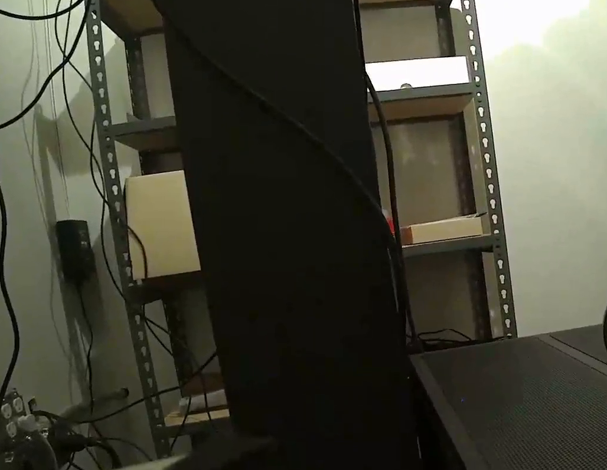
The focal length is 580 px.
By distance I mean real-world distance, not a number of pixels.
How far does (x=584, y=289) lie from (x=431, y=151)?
64.3 cm

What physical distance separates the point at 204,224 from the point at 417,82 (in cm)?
111.8

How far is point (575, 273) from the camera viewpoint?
5.423 ft

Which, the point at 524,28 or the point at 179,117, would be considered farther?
the point at 524,28

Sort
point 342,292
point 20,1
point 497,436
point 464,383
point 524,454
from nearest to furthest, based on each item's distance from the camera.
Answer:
point 524,454
point 497,436
point 342,292
point 464,383
point 20,1

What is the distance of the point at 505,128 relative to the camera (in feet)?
5.51

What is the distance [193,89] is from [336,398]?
9.85 inches

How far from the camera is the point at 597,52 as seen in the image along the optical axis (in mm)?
1666

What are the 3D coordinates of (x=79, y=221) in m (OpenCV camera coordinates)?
(-0.635, -0.042, 1.736)

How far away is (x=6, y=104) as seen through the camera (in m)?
1.52

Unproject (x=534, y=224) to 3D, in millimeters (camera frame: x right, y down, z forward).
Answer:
(687, -46, 1666)

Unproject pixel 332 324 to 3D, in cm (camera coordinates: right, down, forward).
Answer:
(1.9, 6.6, 43.4)

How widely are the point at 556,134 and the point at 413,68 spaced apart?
1.813ft

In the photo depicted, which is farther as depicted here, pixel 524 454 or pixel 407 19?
pixel 407 19

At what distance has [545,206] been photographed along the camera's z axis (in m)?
1.67

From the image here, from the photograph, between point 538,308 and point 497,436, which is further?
point 538,308

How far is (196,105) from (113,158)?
3.585 ft

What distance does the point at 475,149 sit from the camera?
1511mm

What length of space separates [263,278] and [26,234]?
1.29 metres

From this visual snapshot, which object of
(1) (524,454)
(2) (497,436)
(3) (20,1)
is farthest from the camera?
(3) (20,1)

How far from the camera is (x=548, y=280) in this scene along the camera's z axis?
5.445 feet

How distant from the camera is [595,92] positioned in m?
1.66

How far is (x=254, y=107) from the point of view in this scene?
0.44 m
